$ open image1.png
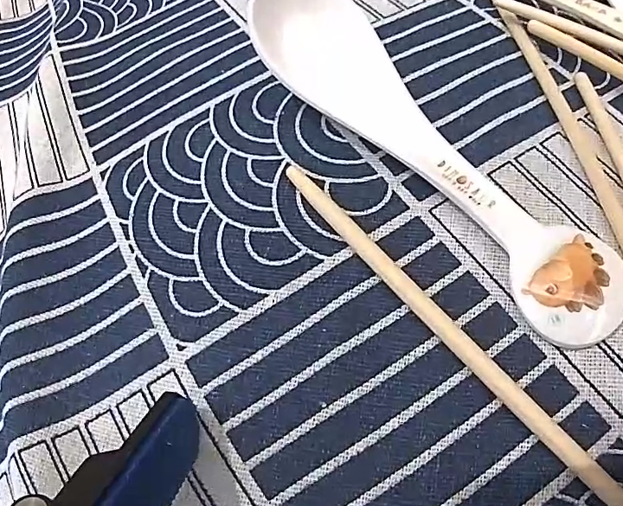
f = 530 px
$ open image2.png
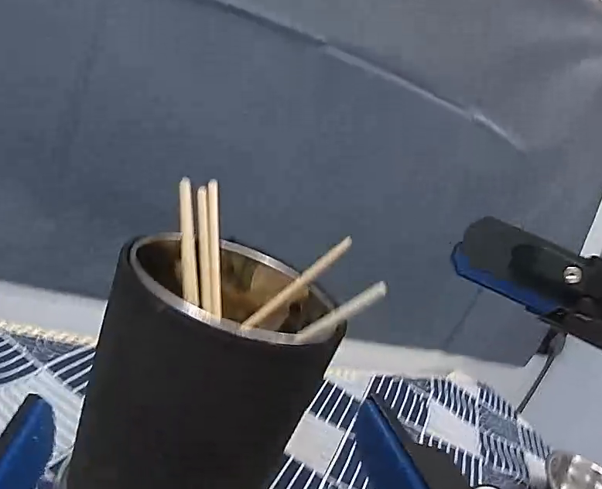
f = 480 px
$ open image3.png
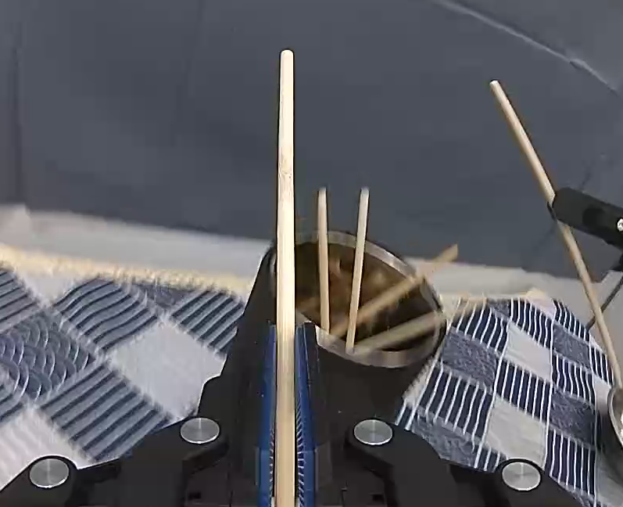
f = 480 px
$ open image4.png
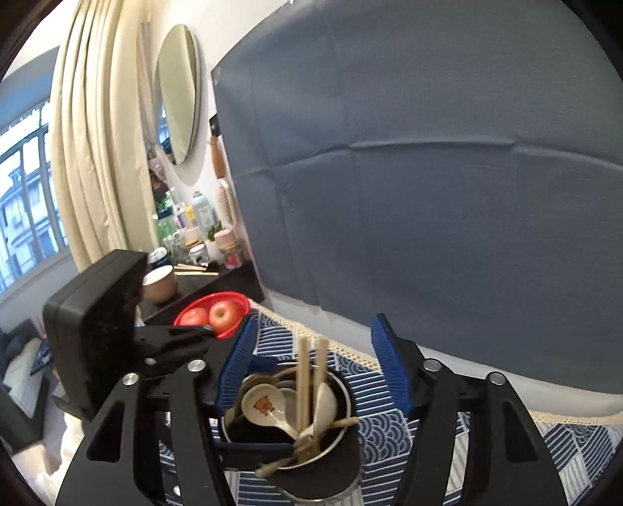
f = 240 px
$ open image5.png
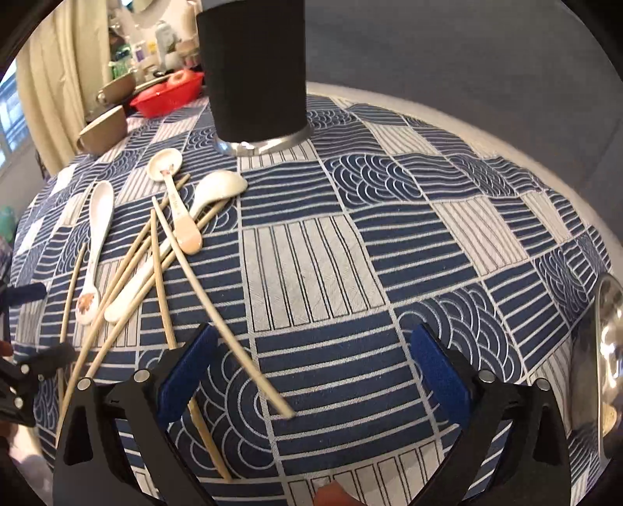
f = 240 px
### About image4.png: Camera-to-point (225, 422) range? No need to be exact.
14 cm

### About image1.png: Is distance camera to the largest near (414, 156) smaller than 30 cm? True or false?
true

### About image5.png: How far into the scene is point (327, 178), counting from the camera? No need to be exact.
19 cm

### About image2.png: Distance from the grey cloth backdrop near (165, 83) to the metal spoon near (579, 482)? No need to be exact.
59 cm

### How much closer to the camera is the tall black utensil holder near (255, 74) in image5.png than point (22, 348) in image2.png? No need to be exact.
17 cm

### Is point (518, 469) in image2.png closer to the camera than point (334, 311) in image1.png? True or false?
false

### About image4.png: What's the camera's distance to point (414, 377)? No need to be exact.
7 cm

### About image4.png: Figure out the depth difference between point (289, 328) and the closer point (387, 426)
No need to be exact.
23 cm

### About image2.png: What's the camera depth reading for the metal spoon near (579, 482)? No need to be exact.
42 cm

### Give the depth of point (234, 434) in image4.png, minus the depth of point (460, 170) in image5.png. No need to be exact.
-6 cm

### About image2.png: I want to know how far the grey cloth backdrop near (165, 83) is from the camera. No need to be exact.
39 cm

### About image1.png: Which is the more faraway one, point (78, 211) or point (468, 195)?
point (78, 211)

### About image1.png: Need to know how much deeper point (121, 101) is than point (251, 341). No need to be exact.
5 cm

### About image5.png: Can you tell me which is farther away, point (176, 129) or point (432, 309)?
point (176, 129)

